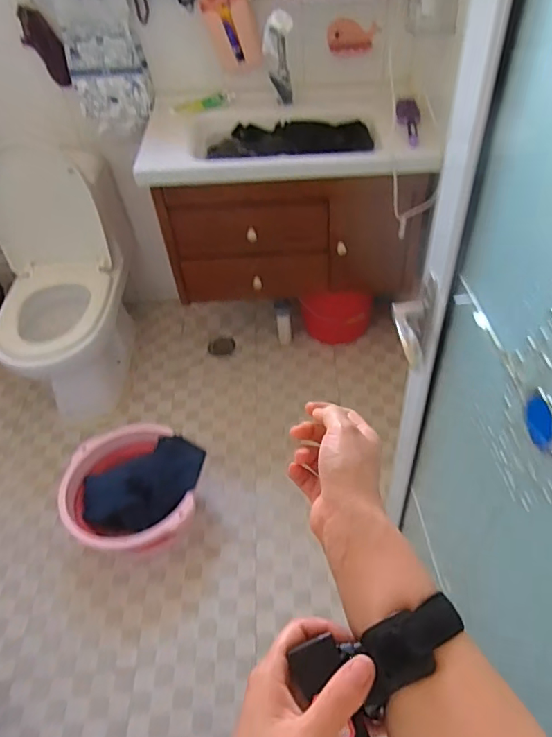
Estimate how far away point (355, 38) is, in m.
1.54
